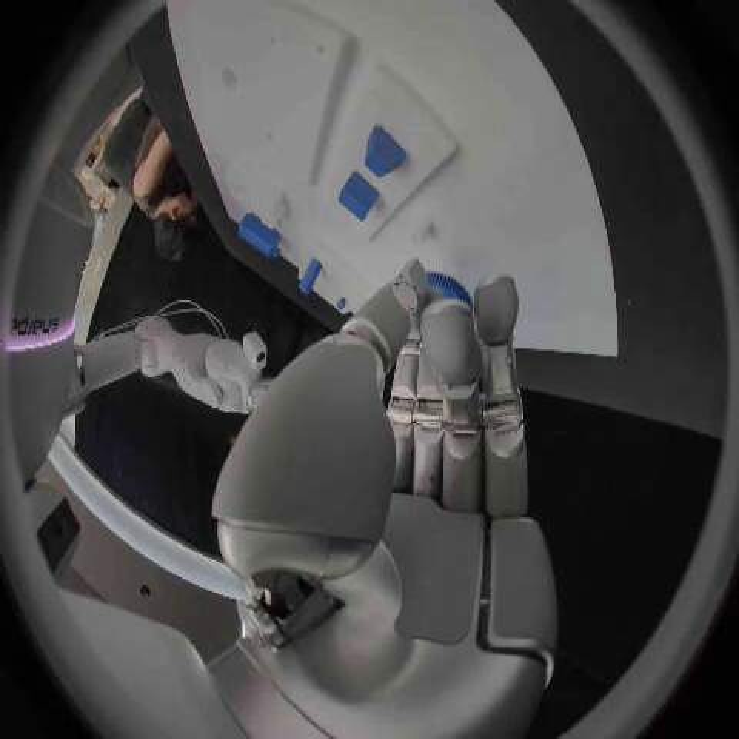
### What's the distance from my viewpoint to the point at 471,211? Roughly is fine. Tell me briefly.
0.10 metres or so.

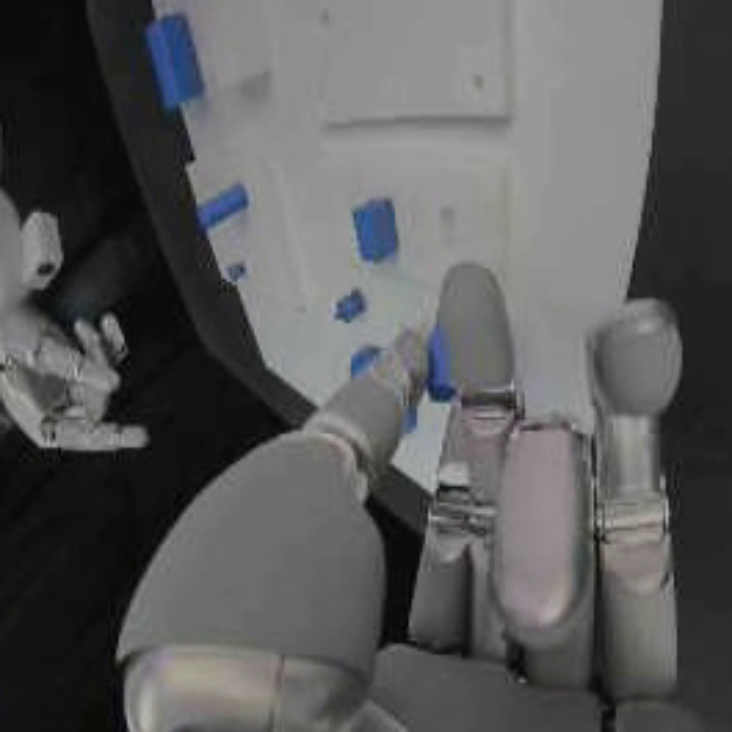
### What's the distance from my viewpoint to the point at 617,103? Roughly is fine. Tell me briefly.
0.09 metres or so.

